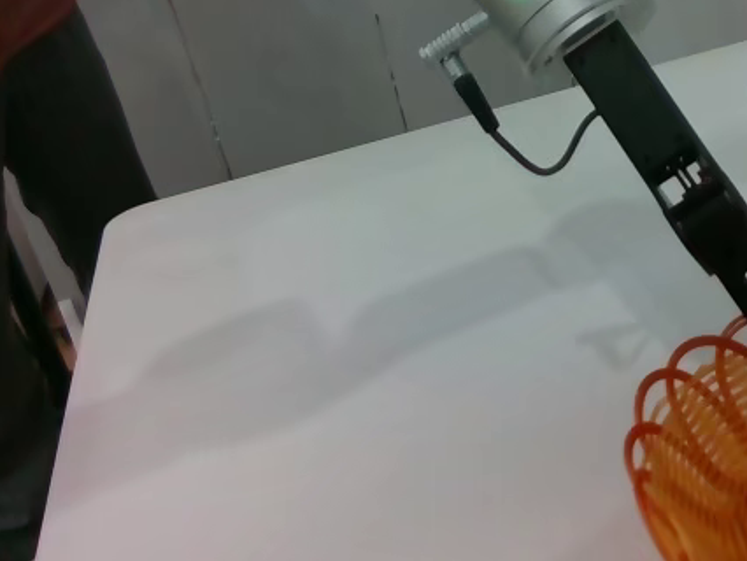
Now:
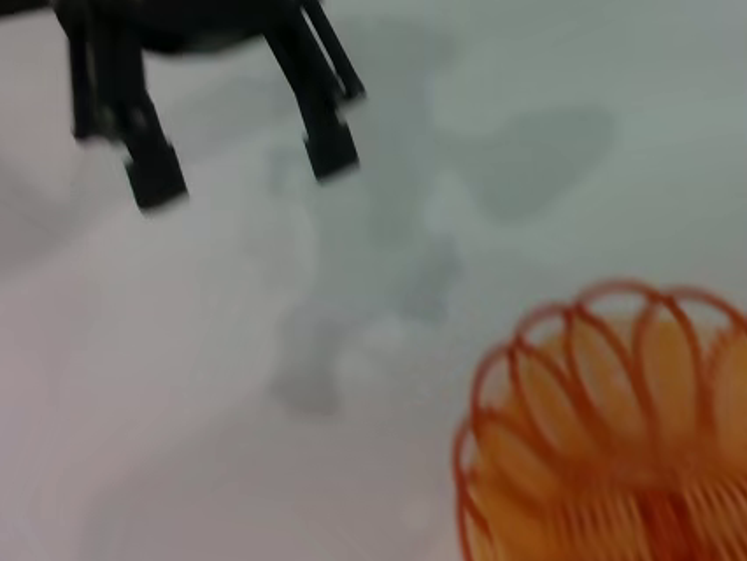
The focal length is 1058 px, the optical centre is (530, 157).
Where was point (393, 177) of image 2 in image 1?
[532, 285]
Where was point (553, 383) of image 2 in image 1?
[712, 404]
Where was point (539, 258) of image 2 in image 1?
[680, 336]
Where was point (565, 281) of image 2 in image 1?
hidden
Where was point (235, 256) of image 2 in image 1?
[394, 361]
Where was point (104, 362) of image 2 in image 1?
[282, 455]
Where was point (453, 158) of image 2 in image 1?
[586, 265]
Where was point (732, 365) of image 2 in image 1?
out of view
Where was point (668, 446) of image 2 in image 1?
out of view
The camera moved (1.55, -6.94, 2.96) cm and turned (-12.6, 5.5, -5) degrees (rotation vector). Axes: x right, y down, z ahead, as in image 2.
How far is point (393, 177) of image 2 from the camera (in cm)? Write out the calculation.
Same point in image 1: (532, 285)
Lens distortion: small
Without the rotation = (532, 285) rotated by (12.6, -5.5, 5) degrees = (429, 47)
Disparity in y = 47 − 177 = -130 px
Pixels from centre = 47 − 157 = -110 px
Depth = (focal length × move down − pixels from centre × move ahead) / disparity = (1058 × (-6.94) − (-110) × 2.96) / (-130) = (-7342.52 − (-325.6)) / (-130) = -7016.92 / (-130) = 54.0 cm
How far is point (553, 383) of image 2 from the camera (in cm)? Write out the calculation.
Same point in image 1: (712, 404)
Lens distortion: small
Without the rotation = (712, 404) rotated by (12.6, -5.5, 5) degrees = (594, 176)
Disparity in y = 176 − 383 = -207 px
Pixels from centre = 176 − 157 = 19 px
Depth = (focal length × move down − pixels from centre × move ahead) / disparity = (1058 × (-6.94) − 19 × 2.96) / (-207) = (-7342.52 − 56.24) / (-207) = -7398.76 / (-207) = 35.7 cm
